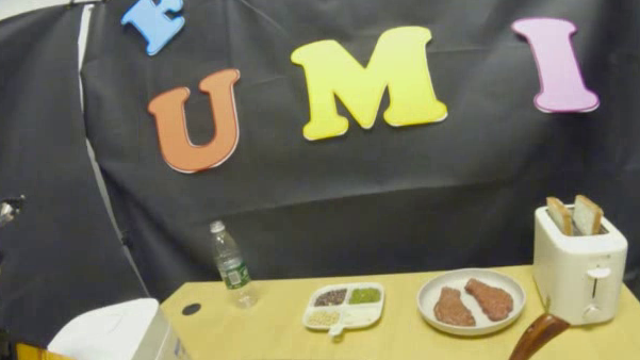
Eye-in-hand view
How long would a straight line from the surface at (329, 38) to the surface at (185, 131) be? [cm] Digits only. 48.3
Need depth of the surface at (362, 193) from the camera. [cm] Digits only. 83.3
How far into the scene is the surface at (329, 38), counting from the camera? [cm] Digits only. 84.0
